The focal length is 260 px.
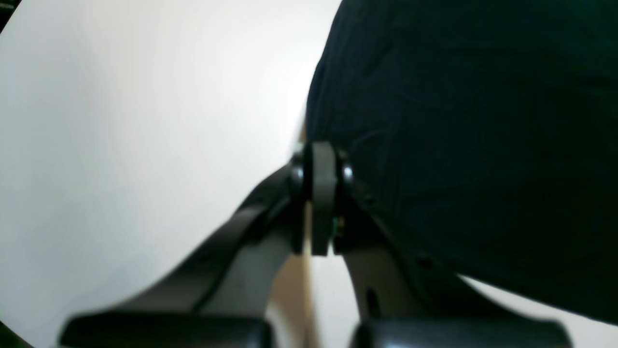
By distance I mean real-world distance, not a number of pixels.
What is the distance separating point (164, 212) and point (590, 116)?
283 mm

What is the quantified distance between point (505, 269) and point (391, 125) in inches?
4.24

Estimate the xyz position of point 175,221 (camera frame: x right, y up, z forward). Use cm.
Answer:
(-8.0, -2.6, 15.2)

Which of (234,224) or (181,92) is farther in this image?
(181,92)

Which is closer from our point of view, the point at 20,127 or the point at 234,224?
the point at 234,224

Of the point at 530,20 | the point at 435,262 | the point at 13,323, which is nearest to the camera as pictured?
the point at 435,262

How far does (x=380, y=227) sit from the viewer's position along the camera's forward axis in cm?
7.4

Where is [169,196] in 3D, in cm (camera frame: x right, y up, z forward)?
(-8.6, -1.2, 15.5)

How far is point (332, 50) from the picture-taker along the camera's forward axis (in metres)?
0.182

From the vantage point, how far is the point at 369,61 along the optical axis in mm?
183

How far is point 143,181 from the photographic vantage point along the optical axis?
6.21 inches

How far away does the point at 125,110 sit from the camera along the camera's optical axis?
0.169m

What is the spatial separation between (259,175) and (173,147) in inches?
2.25

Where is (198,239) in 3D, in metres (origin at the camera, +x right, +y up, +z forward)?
(-0.066, -0.035, 0.149)

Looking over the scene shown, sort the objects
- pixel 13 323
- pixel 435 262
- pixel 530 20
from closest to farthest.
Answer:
pixel 435 262 → pixel 13 323 → pixel 530 20

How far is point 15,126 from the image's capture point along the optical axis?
0.545 ft

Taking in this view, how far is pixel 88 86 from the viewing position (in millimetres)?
173

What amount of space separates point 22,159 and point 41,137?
1.7 cm

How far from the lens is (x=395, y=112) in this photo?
0.174m

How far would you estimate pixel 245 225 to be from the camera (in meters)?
0.072

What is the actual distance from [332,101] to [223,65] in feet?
0.256

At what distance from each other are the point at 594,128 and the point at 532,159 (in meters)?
0.052
